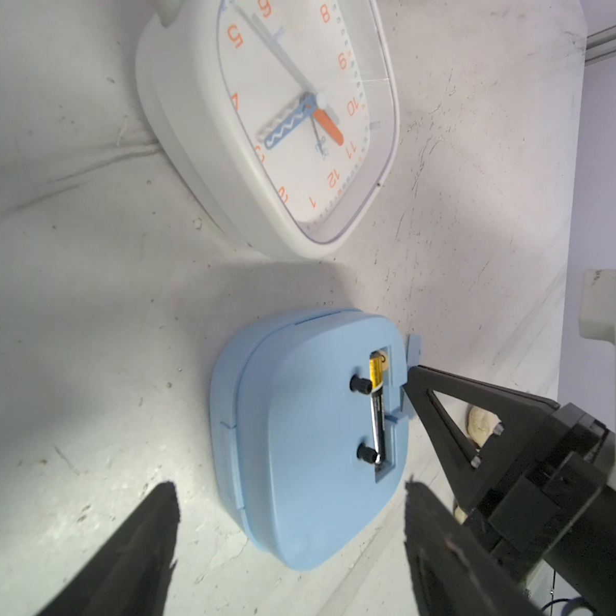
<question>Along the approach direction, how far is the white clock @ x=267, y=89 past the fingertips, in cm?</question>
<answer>6.8</answer>
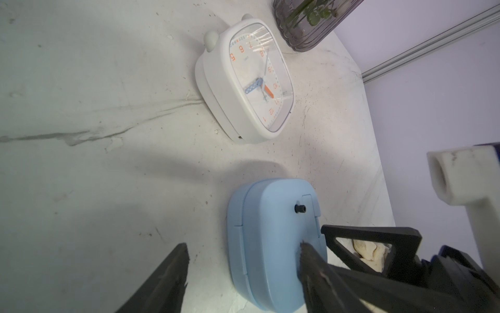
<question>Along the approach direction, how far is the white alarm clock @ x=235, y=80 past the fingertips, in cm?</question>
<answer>7.0</answer>
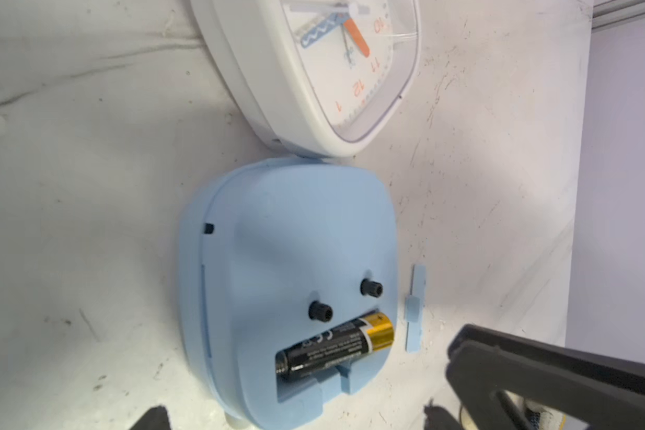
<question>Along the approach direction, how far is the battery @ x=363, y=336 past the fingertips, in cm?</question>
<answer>4.4</answer>
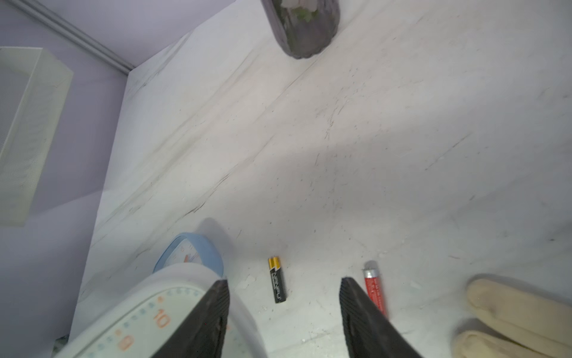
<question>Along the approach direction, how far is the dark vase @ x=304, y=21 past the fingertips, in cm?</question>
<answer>26.3</answer>
